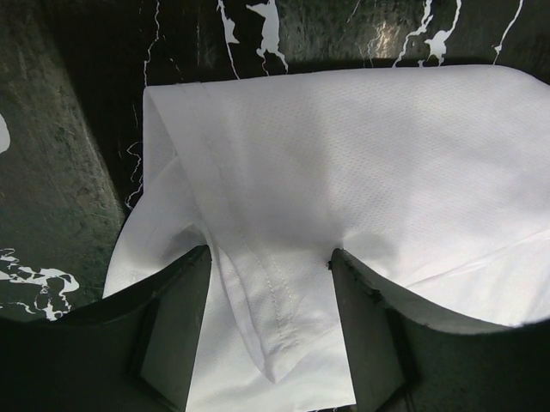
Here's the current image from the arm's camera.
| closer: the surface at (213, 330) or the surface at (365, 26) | the surface at (365, 26) |
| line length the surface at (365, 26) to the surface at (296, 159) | 0.050m |
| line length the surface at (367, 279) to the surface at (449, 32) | 0.096m |
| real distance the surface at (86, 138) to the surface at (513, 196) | 0.183m |
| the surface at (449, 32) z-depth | 0.122m |
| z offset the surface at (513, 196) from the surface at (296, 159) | 0.038m |
